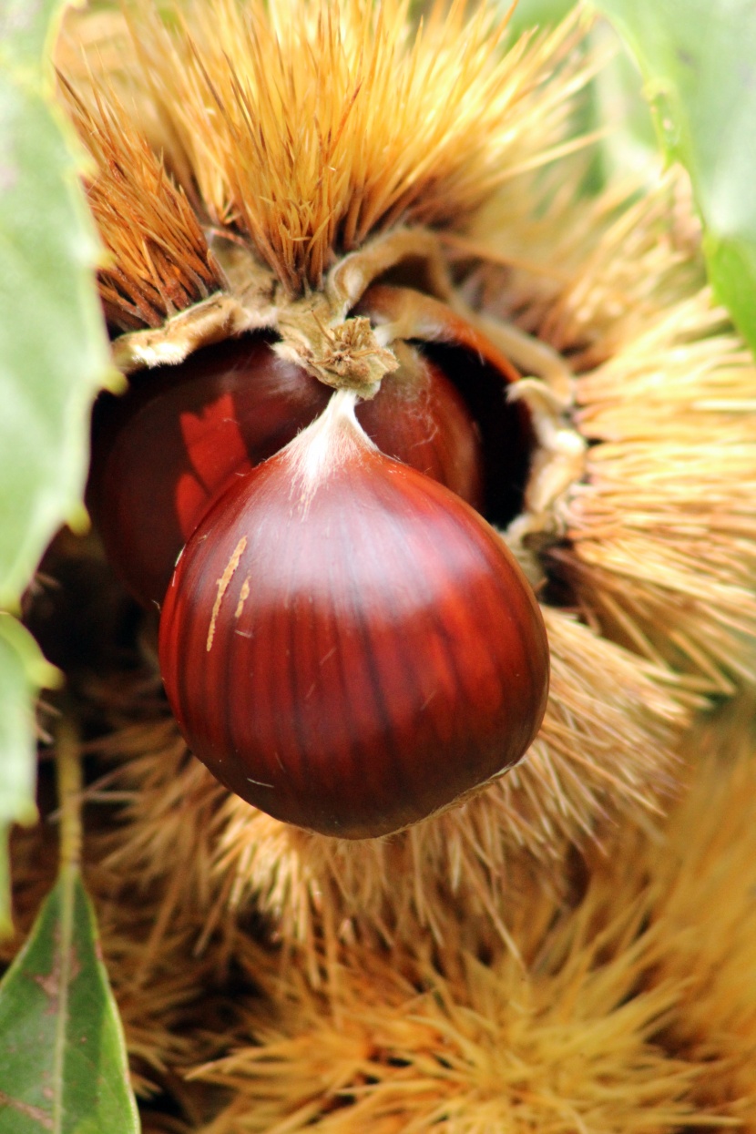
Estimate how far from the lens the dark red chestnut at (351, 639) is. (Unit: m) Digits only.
0.115

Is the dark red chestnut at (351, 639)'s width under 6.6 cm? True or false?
True

